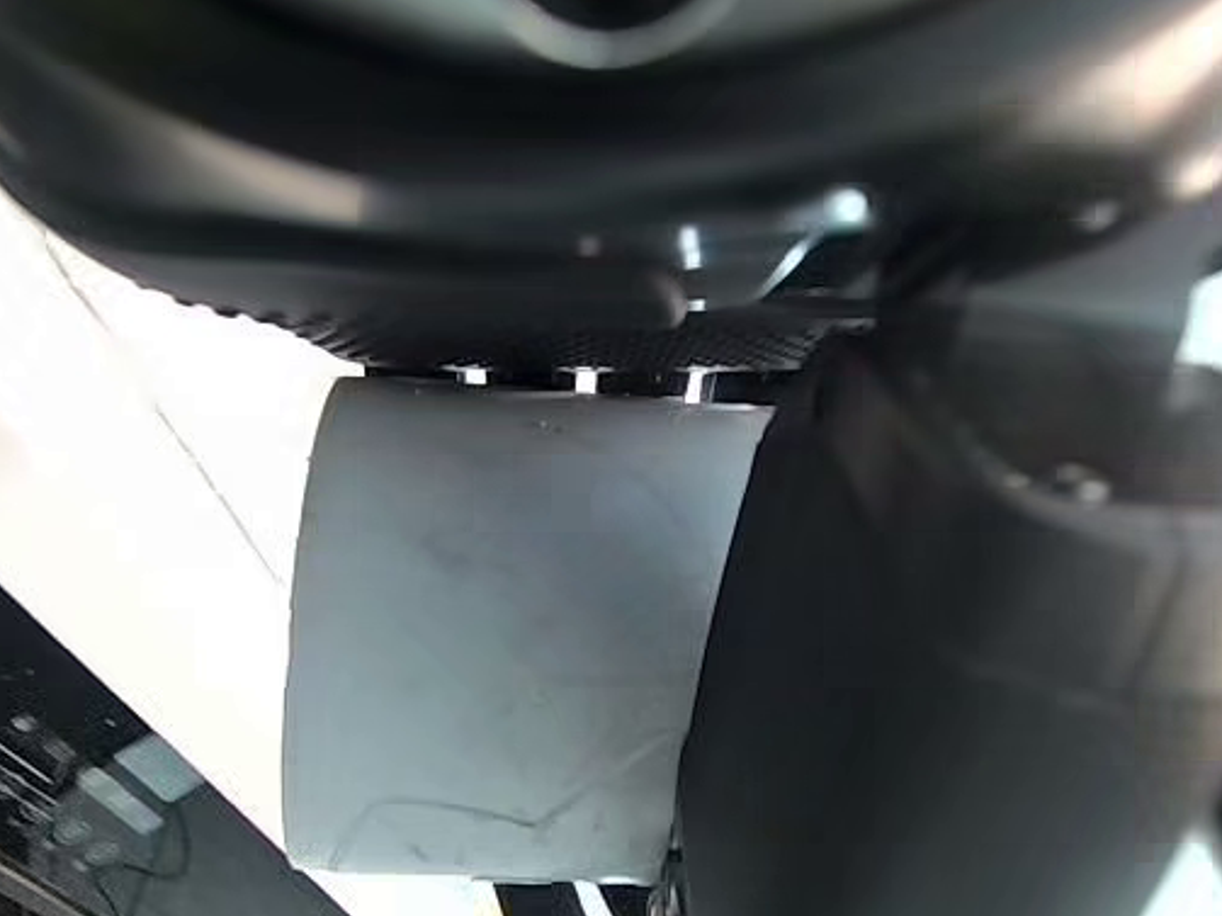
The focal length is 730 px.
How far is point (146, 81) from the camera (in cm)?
4.4
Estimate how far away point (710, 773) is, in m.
0.067
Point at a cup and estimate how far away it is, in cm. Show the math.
Position in the image: (491, 623)
Edge pixels: (504, 880), (535, 395)
Size in the image = sqrt((535 - 504)^2 + (880 - 395)^2) = 486 px
True size: about 5.2 cm
Distance from the camera = focal length * true size / size in the image = 730 * 5.2 / 486 = 7.8 cm
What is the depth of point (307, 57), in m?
0.042
